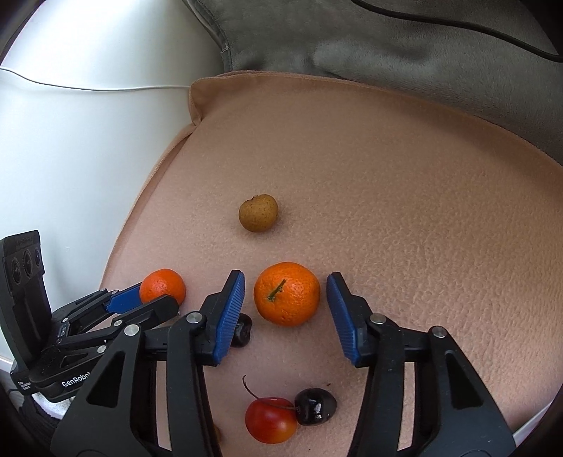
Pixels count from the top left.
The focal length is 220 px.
> Depth estimate for the dark cherry located at (315, 406), please.
Approximately 83 mm
> What's the depth of the peach cloth located at (422, 211) in this frame?
Approximately 112 mm
> distance camera the brown fruit located at (259, 213)
Approximately 138 mm
> depth from camera for the spot at pixel (168, 312)
Approximately 132 mm
> Report the depth value at the spot at pixel (435, 269).
Approximately 98 mm
> How far into the scene is the spot at pixel (223, 88), counting from the camera?
Approximately 211 mm
